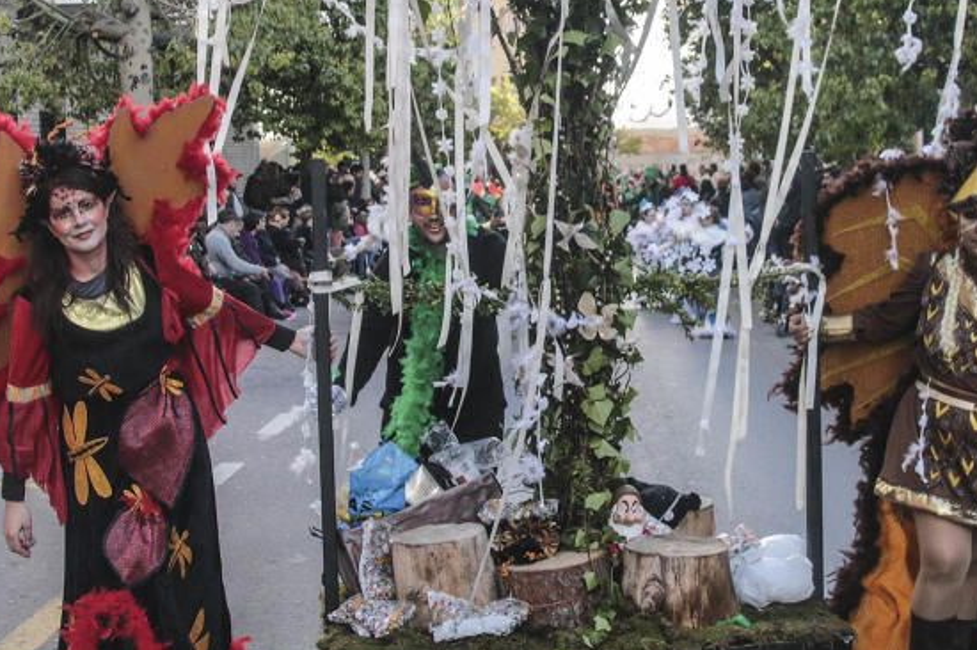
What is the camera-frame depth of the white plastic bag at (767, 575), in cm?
503.1
